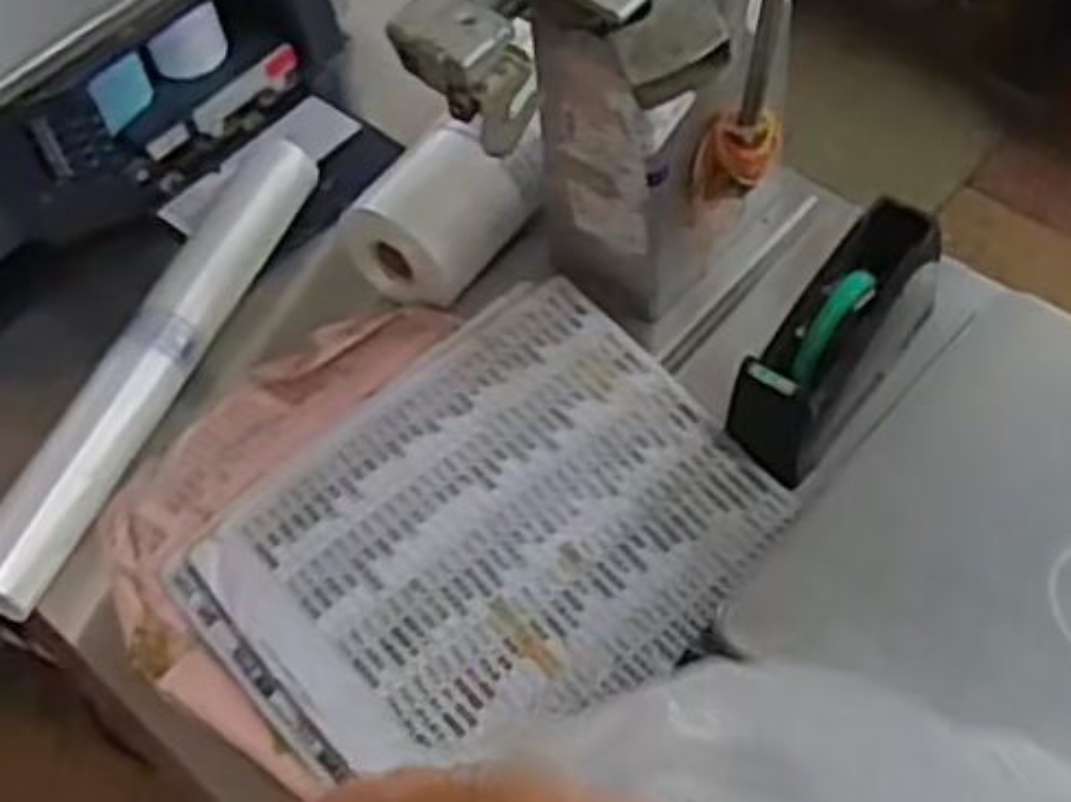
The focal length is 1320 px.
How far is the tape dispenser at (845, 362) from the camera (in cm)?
80.1
